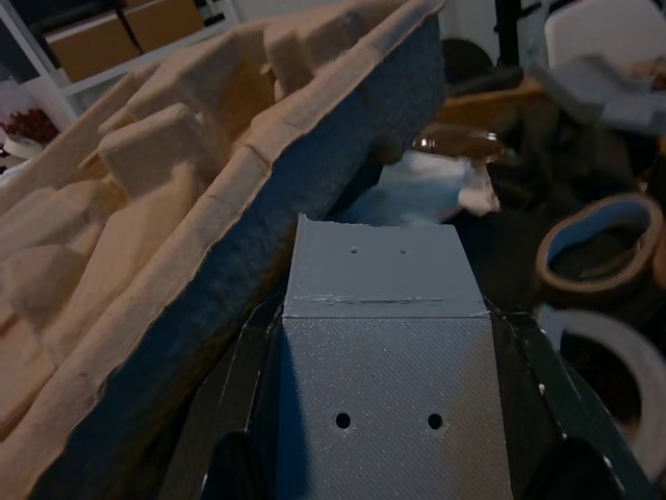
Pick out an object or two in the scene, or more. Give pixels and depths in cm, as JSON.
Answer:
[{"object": "flat grey sheet", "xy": [380, 345], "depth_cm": 8.5}]

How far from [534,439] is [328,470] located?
0.036 m

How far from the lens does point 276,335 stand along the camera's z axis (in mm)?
83

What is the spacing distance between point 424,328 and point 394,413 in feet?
0.057

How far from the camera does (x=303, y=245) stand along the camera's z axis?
108 mm

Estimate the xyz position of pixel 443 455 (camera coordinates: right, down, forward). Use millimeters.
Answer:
(19, 38, 78)

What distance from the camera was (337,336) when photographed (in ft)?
0.279

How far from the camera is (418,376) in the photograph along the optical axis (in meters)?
0.082

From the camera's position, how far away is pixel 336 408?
3.14 inches

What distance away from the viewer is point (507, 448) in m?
0.078

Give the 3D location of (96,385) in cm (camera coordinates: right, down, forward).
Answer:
(-3.8, 2.2, 6.6)

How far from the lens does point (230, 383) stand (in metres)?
0.071

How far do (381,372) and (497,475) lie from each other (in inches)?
1.08

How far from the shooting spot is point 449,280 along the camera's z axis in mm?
99

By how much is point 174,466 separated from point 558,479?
0.065 meters
